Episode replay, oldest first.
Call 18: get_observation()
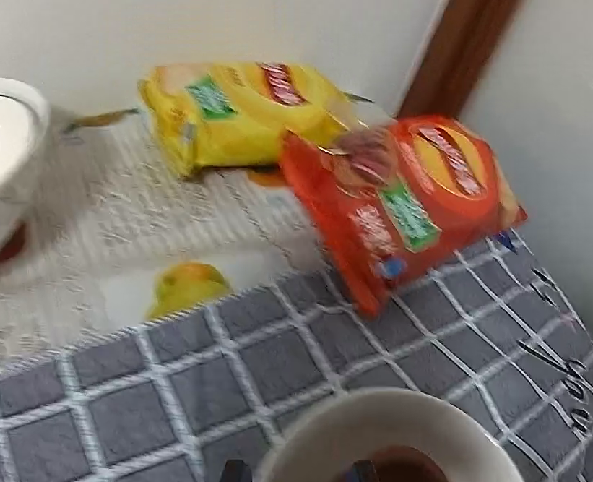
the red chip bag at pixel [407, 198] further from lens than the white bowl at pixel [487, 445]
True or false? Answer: True
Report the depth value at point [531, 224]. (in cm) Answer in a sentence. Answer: I'd say 48.8 centimetres.
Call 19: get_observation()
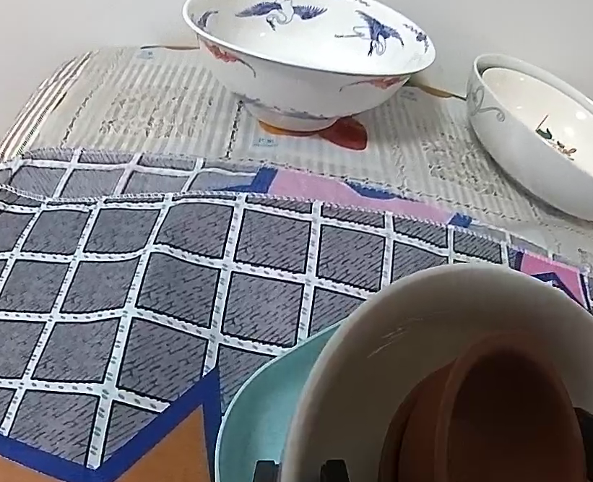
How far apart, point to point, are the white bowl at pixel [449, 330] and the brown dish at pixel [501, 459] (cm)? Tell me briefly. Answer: ~4.1 centimetres
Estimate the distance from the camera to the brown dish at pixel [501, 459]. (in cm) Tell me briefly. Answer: Estimated at 10.6 centimetres.
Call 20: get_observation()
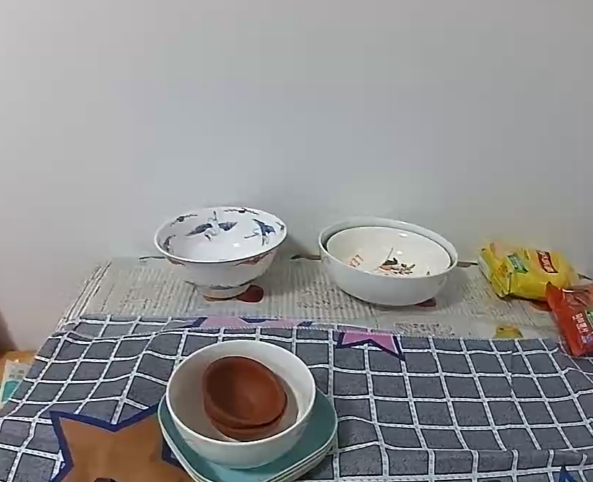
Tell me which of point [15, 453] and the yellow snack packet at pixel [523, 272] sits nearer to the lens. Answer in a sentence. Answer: Point [15, 453] is closer.
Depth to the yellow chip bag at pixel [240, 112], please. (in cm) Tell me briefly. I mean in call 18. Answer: Roughly 30.5 centimetres.
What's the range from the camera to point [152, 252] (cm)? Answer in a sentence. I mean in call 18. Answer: I'd estimate 25.7 centimetres.
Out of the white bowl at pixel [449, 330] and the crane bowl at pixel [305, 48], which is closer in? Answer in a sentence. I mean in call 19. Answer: The white bowl is nearer the lens.
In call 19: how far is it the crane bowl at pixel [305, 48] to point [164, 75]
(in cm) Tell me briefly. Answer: Close to 12.3 centimetres.
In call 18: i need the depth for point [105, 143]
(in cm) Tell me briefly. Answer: Close to 32.7 centimetres.
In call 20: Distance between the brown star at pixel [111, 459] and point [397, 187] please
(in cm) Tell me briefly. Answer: Roughly 55.9 centimetres.
